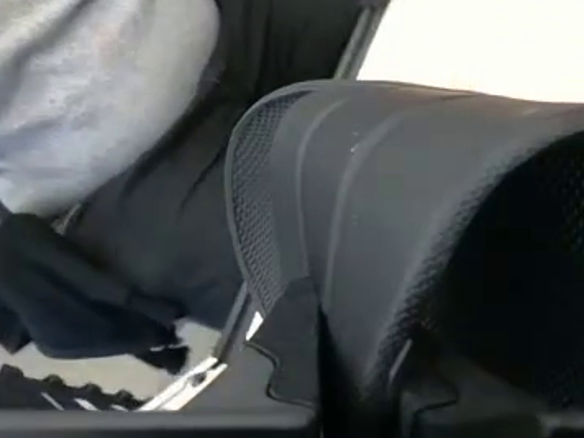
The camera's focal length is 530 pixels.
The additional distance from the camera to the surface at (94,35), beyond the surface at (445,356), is 497 mm.
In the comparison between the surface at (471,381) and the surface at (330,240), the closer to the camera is the surface at (471,381).
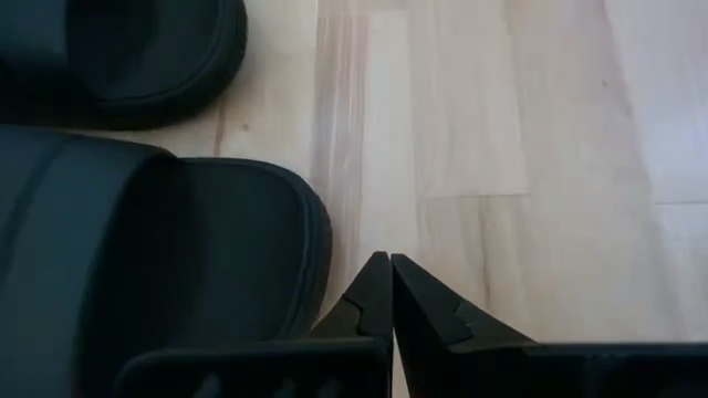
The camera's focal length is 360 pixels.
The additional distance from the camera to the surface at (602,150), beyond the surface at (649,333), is 22 mm.
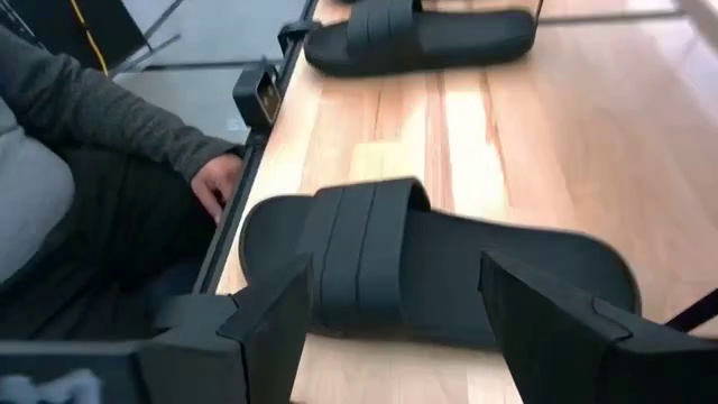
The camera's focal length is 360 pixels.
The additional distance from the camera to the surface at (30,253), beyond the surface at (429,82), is 84 mm.
